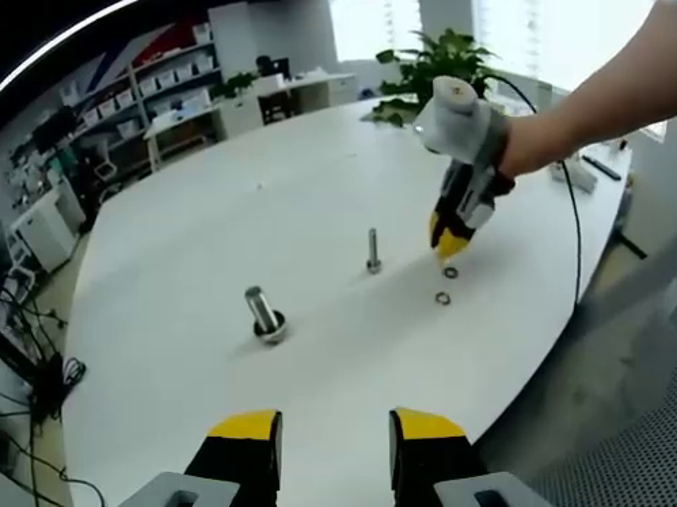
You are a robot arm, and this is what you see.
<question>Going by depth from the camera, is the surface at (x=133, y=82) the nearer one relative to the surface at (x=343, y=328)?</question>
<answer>No</answer>
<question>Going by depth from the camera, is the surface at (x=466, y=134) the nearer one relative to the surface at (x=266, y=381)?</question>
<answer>Yes</answer>
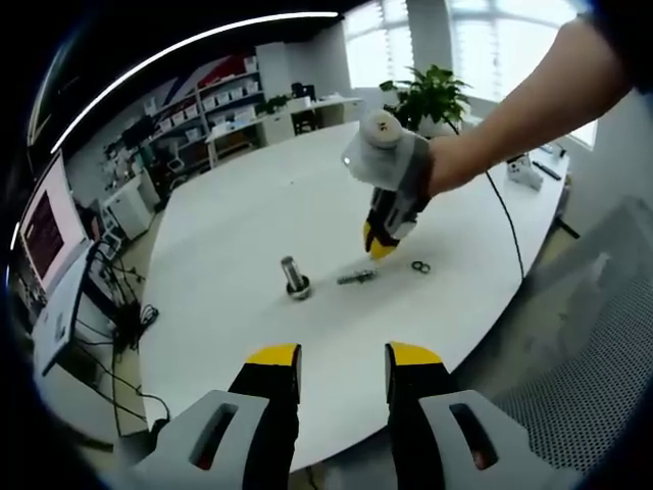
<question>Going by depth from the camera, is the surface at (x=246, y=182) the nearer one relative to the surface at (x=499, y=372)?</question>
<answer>No</answer>
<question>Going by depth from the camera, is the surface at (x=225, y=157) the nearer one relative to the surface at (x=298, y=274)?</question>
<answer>No</answer>
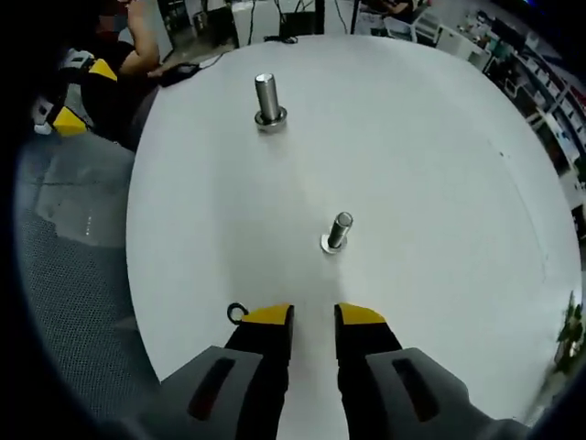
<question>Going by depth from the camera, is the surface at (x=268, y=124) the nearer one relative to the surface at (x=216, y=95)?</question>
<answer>Yes</answer>
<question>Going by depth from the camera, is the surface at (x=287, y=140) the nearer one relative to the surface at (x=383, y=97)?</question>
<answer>Yes</answer>
